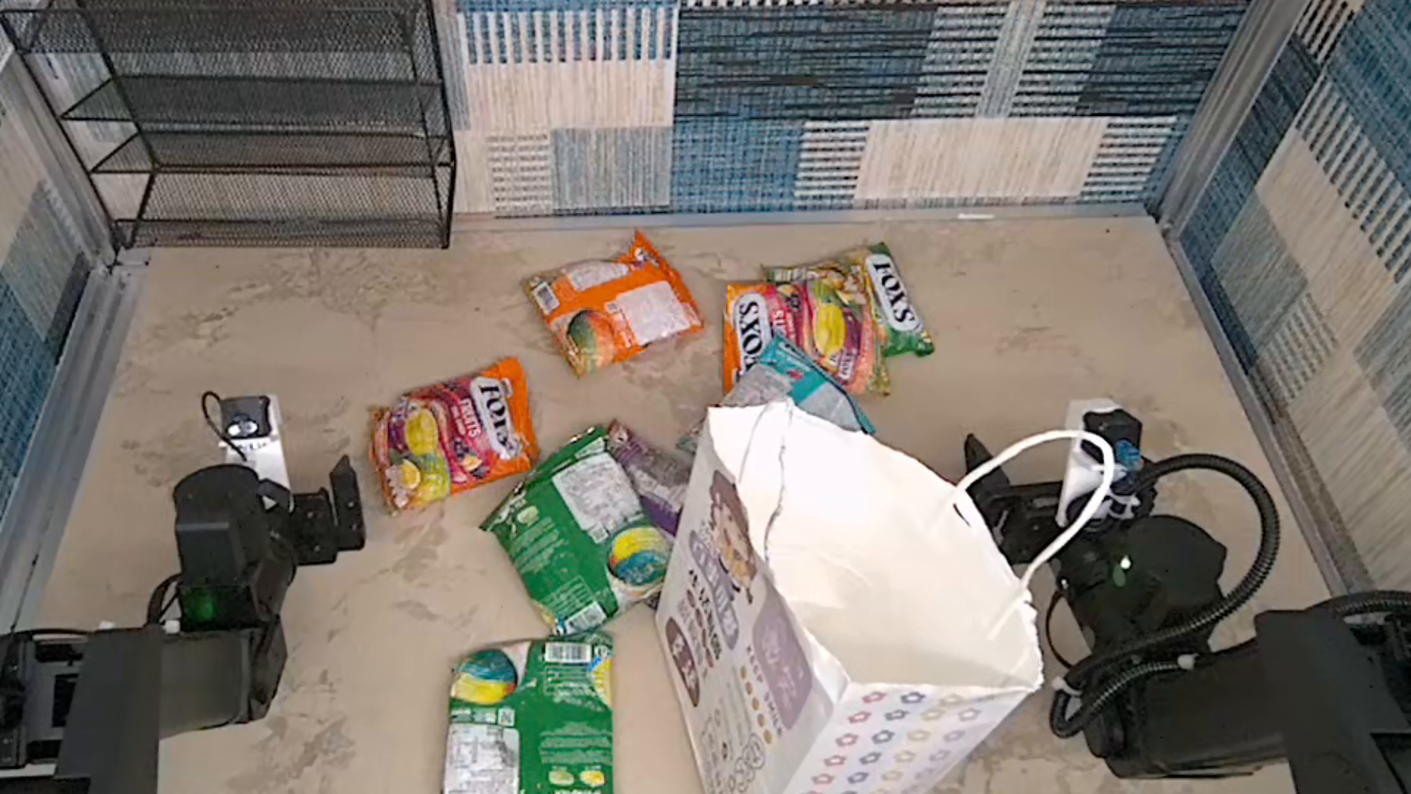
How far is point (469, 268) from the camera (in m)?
1.209
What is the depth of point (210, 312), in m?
1.161
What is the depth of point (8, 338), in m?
1.076
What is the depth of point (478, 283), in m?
1.191
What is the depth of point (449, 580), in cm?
96.4
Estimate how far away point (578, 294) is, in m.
1.131
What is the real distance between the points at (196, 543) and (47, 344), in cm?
55.1
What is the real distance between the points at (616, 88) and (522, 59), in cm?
10.4
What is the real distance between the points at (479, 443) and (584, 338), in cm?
15.9
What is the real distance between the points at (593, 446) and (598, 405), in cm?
11.2
